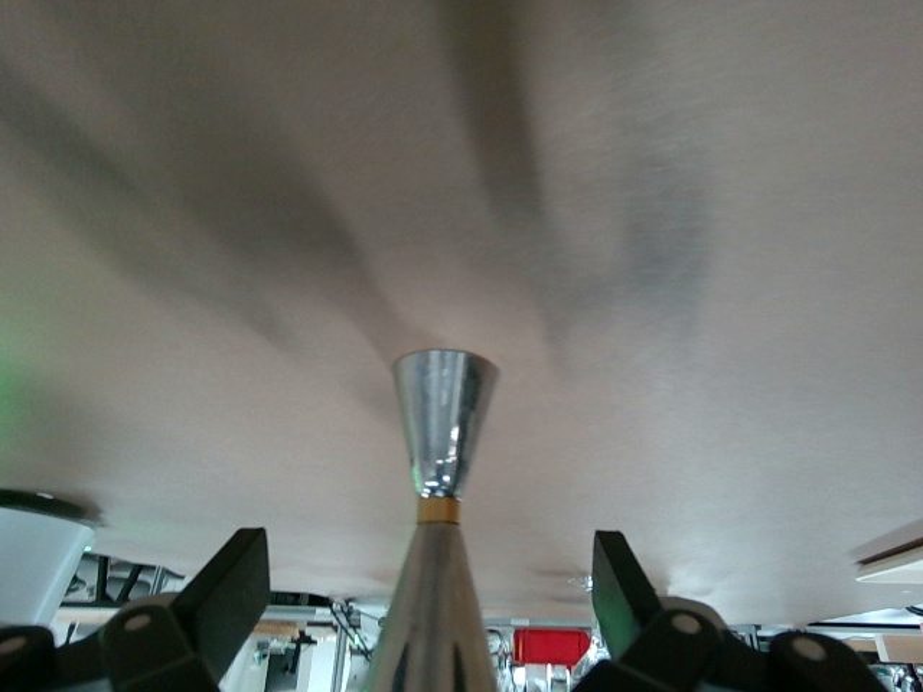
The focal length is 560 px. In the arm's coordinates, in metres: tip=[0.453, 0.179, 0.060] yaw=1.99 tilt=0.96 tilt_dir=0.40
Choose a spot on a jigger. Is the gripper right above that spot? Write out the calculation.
Jigger: at (430, 649)
Going straight down, the gripper lands at: (431, 563)
Error right in the picture ~ 0.000 m
Error up in the picture ~ 0.000 m
Picture right, in the arm's axes = (cos(yaw), sin(yaw)) = (cos(1.99), sin(1.99)) = (-0.407, 0.913)
Picture up, in the arm's axes = (-sin(yaw), cos(yaw)) = (-0.913, -0.407)
Move = error right * picture right + error up * picture up = 0.000 * (-0.407, 0.913) + 0.000 * (-0.913, -0.407) = (0.000, 0.000) m
Goal = tip + move = (0.453, 0.179) + (0.000, 0.000) = (0.453, 0.179) m
Distance to move = sqrt(0.000**2 + 0.000**2) = 0.000 m
Lined up (within 0.02 m)? 0.000 < 0.02, so yes
